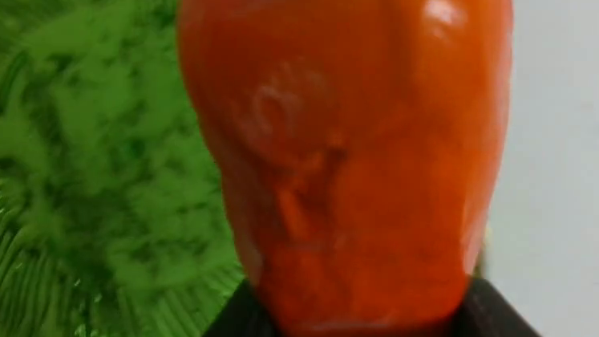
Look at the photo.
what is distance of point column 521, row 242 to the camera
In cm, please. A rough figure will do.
Depth: 26cm.

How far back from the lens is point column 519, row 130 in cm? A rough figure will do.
Approximately 25cm.

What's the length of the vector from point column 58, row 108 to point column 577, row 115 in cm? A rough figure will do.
Around 18cm, point to point.

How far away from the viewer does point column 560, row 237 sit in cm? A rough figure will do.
Around 25cm.

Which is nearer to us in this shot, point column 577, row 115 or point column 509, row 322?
Point column 509, row 322, I think.

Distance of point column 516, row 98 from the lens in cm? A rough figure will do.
Looks like 25cm.

